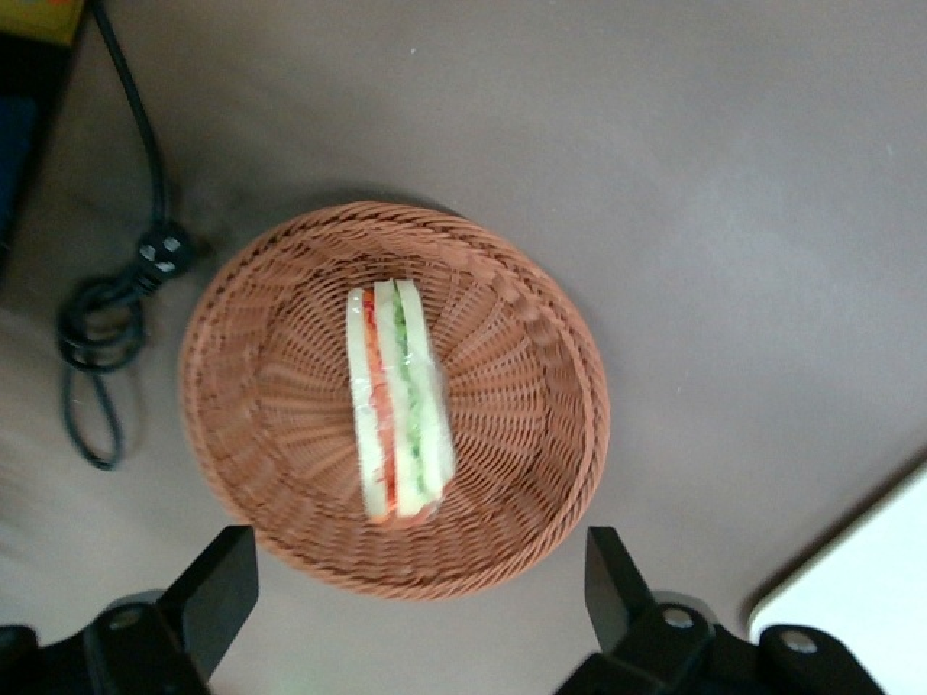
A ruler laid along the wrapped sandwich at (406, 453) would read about 15.1cm.
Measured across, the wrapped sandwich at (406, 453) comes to 5.2cm.
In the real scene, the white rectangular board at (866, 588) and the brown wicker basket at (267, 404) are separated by 49.0cm, point to point.
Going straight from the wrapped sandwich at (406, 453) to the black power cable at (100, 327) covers 27.9cm.
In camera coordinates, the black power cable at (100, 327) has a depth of 42.5cm.
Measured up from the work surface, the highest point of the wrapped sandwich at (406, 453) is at 13.3cm.
